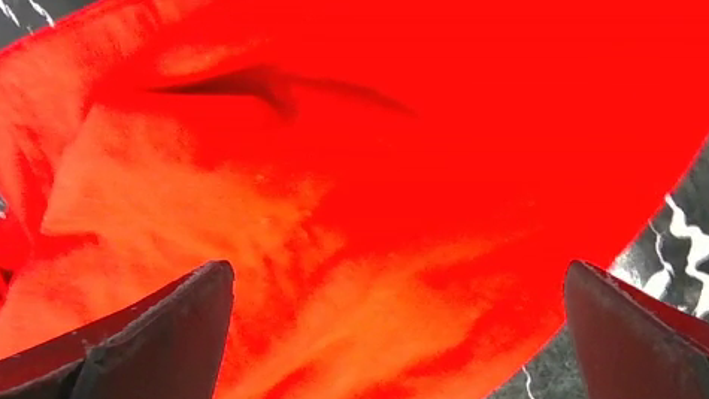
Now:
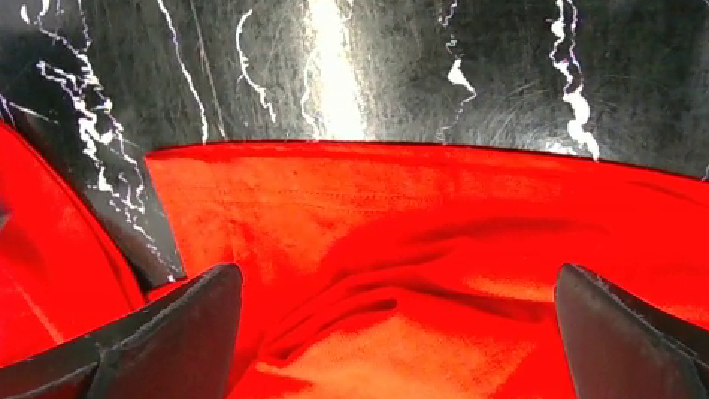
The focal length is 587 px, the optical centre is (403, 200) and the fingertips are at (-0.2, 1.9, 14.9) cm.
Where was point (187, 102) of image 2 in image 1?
out of view
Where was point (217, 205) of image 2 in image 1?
[0, 116]
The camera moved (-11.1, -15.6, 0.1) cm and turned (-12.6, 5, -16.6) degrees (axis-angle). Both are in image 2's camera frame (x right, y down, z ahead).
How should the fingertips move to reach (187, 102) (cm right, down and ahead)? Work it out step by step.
In image 1: out of view, so can't triangulate
Estimated depth ≈ 22.2 cm
Right of the camera = (x − centre x) × depth ÷ focal length = (187 − 403) × 22.2 ÷ 587 = -8.2 cm
Down from the camera = (y − centre y) × depth ÷ focal length = (102 − 200) × 22.2 ÷ 587 = -3.7 cm
Offset = (right, down, depth) − fingertips = (-8.2, -3.7, 22.2) − (-0.2, 1.9, 14.9) = (-8.0, -5.6, 7.3) cm
Would the fingertips close on that exact spot? no
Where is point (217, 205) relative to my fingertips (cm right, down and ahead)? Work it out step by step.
In image 1: (0, 116)
Lens distortion: small
With the camera's turn undone = (0, 116) rotated by (12.6, -5, 16.6) degrees = (-51, -173)
Disparity in y = -173 − 205 = -378 px
Pixels from centre = -173 − 200 = -373 px
Depth = (focal length × move down − pixels from centre × move ahead) ÷ disparity = (587 × (-15.6) − (-373) × 0.1) ÷ (-378) = (-9157.2 − (-37.3)) ÷ (-378) = -9119.9 ÷ (-378) = 24.1 cm
Right of the camera = (x − centre x) × depth ÷ focal length = (217 − 403) × 24.1 ÷ 587 = -7.6 cm
Down from the camera = (y − centre y) × depth ÷ focal length = (205 − 200) × 24.1 ÷ 587 = 0.2 cm
Offset = (right, down, depth) − fingertips = (-7.6, 0.2, 24.1) − (-0.2, 1.9, 14.9) = (-7.4, -1.7, 9.2) cm
Would the fingertips close on that exact spot? no
